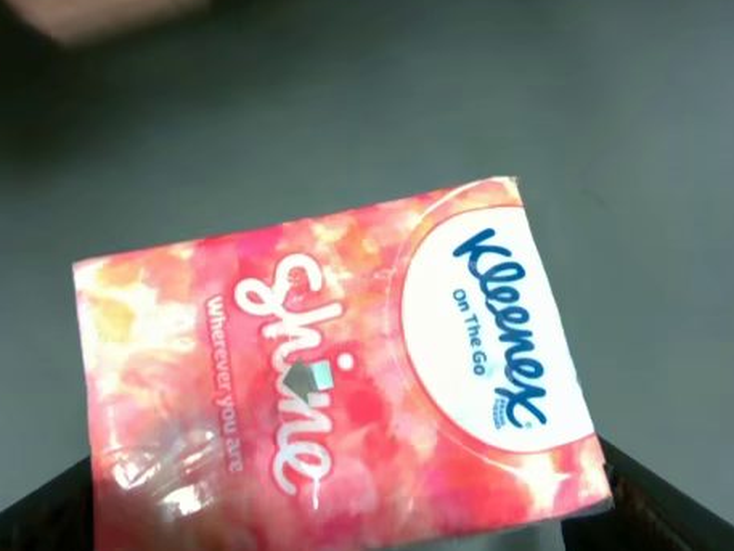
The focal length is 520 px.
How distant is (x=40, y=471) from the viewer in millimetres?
100

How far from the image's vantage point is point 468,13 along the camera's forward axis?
12.1 centimetres

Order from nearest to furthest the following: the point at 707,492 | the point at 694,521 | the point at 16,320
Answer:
the point at 694,521, the point at 16,320, the point at 707,492

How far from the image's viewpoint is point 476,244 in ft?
0.260

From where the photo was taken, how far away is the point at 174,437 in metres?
0.073

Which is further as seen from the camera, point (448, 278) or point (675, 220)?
point (675, 220)

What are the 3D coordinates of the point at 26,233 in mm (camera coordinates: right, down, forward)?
(-68, -8, 102)

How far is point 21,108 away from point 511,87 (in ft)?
0.347

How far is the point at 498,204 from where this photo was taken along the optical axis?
0.081m

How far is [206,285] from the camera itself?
0.078m

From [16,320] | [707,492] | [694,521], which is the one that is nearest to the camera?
[694,521]

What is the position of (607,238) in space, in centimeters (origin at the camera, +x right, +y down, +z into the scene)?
(5.7, -0.9, 12.4)

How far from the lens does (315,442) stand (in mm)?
73

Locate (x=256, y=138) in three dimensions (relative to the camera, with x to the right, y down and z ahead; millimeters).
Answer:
(-24, -29, 111)

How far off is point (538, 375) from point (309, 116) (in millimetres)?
72

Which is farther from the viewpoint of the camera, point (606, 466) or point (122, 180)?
point (122, 180)

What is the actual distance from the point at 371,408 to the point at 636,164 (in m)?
0.096

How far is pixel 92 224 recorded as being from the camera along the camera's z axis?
104mm

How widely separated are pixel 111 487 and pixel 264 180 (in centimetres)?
6.5

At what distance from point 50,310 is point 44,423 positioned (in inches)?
0.86

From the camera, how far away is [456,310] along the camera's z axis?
77mm

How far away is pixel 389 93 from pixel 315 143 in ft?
0.067
